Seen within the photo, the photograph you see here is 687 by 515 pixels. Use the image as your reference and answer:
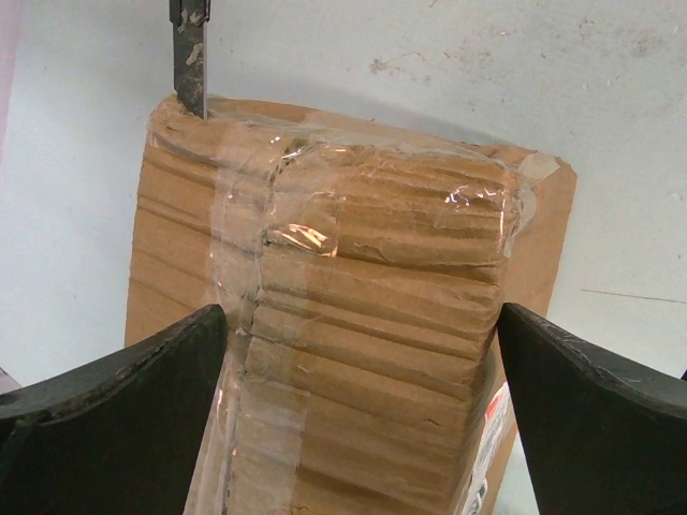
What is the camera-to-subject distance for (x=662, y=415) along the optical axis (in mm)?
64

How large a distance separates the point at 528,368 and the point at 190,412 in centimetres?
8.8

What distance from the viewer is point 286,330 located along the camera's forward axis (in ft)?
0.458

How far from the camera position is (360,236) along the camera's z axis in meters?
0.129

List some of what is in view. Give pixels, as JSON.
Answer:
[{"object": "white label", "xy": [488, 427]}]

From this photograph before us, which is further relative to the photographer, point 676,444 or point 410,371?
point 410,371

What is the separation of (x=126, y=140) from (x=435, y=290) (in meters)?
0.441

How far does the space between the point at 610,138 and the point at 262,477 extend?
0.878 ft

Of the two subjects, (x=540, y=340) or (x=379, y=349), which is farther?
(x=379, y=349)

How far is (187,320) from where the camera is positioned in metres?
0.125

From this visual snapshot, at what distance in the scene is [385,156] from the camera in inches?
5.14

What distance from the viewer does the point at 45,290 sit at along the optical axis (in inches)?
22.23

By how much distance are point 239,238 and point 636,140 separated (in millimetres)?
248

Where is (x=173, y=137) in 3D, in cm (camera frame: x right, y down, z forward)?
(-5.8, -4.1, 16.0)

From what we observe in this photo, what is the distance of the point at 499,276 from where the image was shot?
121 mm

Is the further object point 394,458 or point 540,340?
point 394,458

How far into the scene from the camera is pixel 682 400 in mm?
68

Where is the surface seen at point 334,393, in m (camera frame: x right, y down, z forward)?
(-0.002, 0.040, 0.136)
